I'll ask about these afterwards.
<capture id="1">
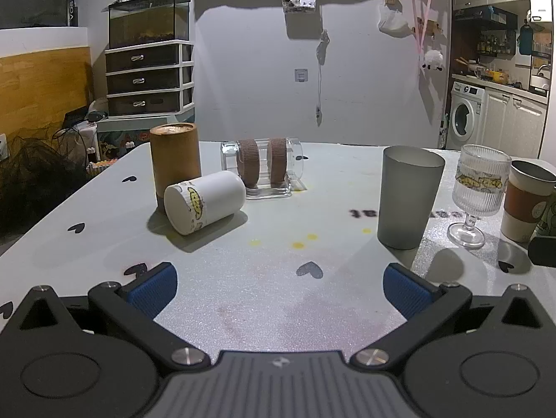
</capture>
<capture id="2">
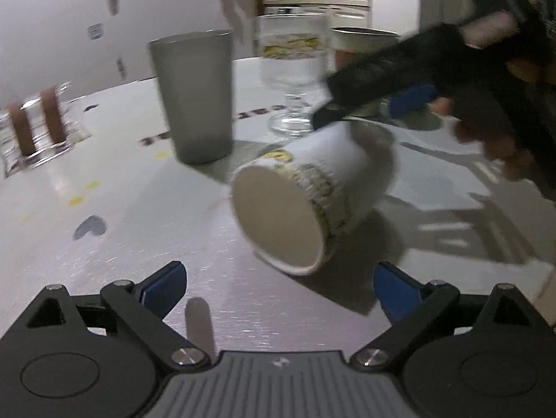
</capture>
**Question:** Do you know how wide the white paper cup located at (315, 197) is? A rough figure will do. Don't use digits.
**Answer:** Two inches

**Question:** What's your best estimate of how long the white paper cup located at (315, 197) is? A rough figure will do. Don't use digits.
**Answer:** Three inches

